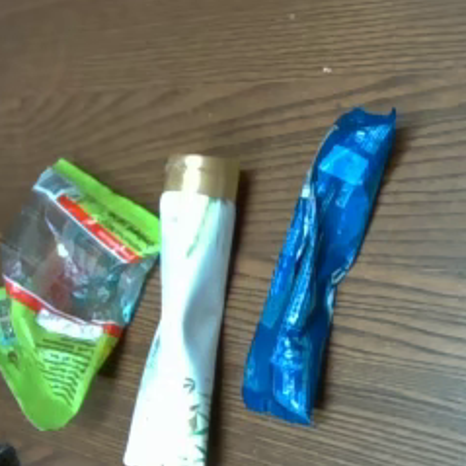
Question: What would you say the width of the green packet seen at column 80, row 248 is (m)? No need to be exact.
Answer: Close to 0.10 meters.

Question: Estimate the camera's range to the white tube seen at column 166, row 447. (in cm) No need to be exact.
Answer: Roughly 40 centimeters.

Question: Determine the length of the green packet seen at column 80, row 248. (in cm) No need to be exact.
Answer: 15 centimeters or so.

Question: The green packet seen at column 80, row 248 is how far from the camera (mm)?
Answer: Looks like 454 millimeters.

